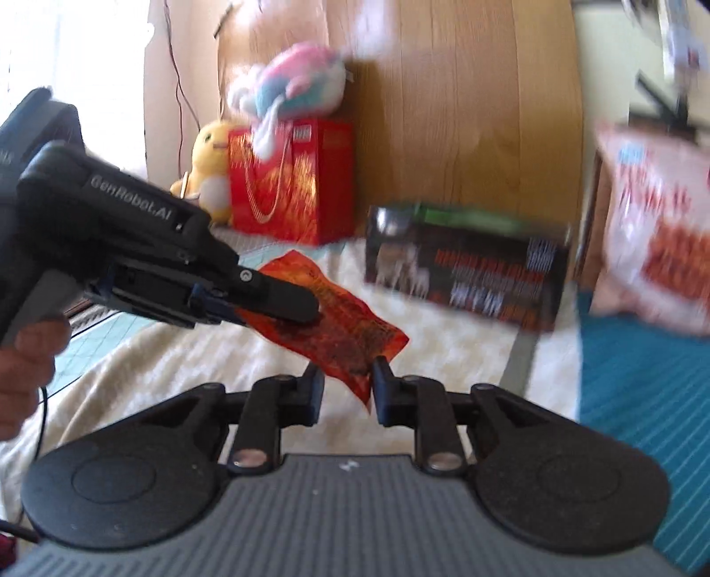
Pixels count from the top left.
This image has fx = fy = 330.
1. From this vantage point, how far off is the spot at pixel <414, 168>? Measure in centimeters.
47
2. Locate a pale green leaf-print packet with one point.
Pale green leaf-print packet not found.
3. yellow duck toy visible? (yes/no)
Yes.
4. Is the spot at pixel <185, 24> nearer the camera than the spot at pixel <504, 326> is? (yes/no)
No.
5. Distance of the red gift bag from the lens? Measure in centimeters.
48
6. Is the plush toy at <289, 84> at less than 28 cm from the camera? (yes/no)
No.
